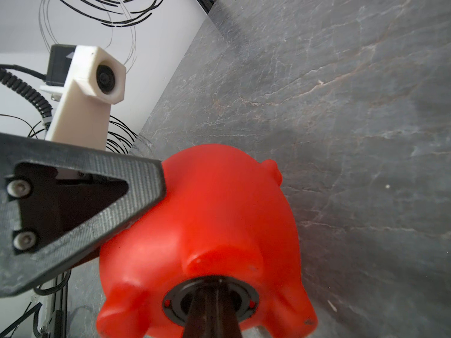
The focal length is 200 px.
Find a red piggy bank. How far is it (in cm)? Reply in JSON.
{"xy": [221, 227], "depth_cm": 7.6}
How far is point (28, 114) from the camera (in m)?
0.439
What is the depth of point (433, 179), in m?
0.105
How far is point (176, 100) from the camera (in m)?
0.413
